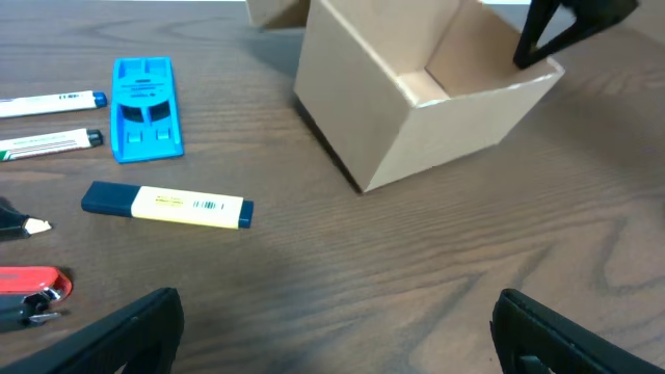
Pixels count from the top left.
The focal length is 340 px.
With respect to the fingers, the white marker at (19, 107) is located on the left.
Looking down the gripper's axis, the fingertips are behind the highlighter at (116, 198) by 137 millimeters.
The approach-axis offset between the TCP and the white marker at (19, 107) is 219 millimeters.
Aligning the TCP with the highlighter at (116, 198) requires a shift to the left.
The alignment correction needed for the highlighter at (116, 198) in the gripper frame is 153 millimeters left and 39 millimeters down.
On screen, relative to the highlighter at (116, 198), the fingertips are lower.
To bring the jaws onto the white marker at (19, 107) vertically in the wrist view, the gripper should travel 7 millimeters up.
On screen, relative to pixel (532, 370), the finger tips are higher.
